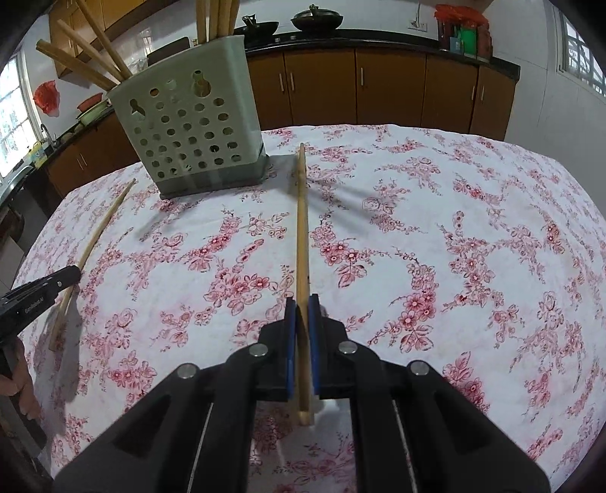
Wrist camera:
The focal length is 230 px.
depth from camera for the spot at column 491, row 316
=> Close to 10.8 centimetres.
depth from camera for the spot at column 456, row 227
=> Close to 16.1 centimetres.
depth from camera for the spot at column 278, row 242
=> Close to 17.0 centimetres.
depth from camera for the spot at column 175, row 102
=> Close to 14.9 centimetres.
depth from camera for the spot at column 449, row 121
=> Close to 111.8 centimetres.
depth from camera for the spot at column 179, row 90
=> Close to 14.0 centimetres.
